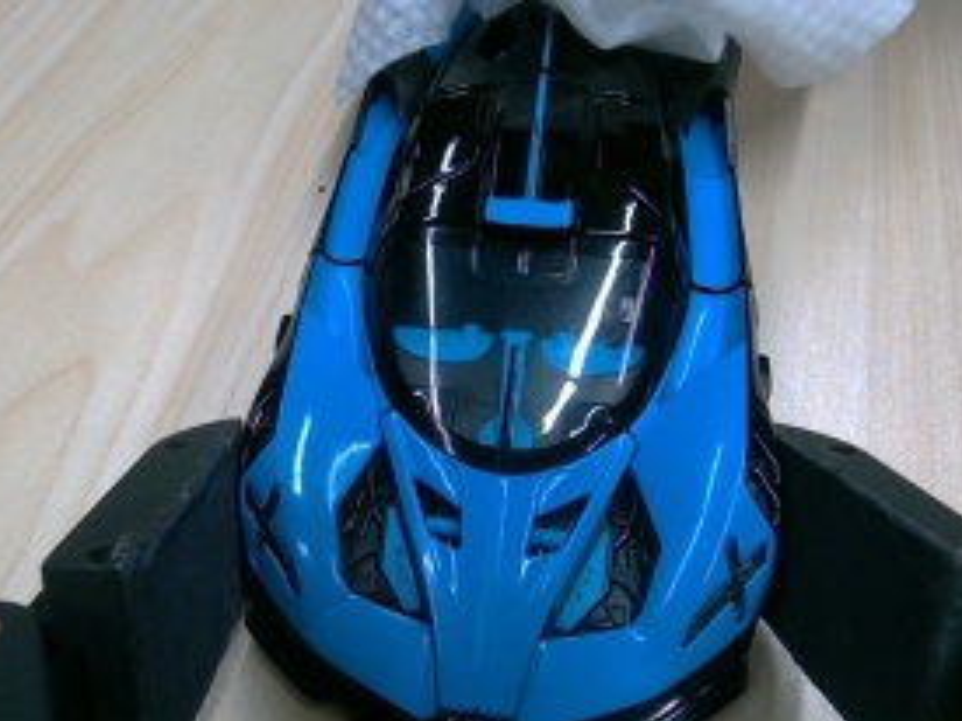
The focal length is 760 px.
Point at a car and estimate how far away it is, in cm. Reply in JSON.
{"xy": [508, 474], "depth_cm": 8.2}
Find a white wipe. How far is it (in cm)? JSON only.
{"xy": [802, 36], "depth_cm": 11.4}
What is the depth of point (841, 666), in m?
0.075
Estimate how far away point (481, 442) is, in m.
0.084
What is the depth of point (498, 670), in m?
0.076
